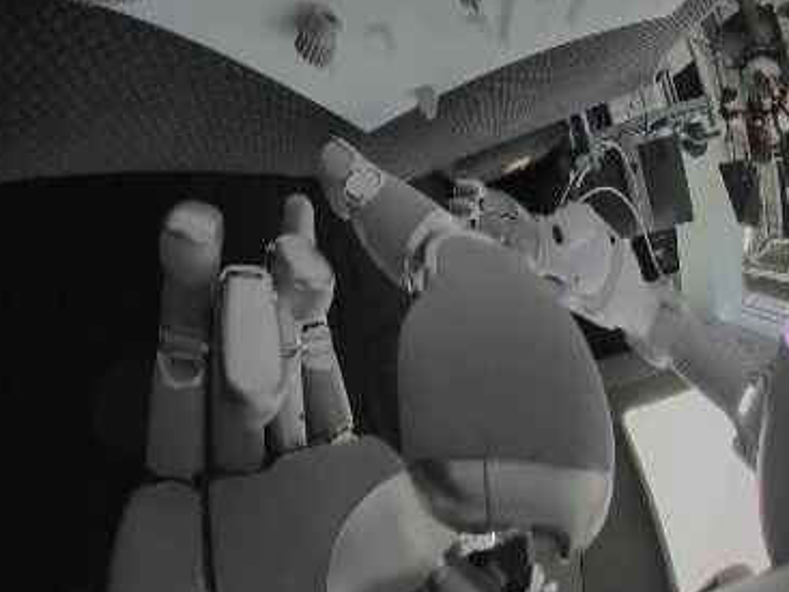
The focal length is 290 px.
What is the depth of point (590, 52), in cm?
24.2
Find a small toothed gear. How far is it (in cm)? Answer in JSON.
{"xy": [319, 26], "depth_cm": 12.5}
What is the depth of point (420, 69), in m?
0.223
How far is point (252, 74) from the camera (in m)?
0.162
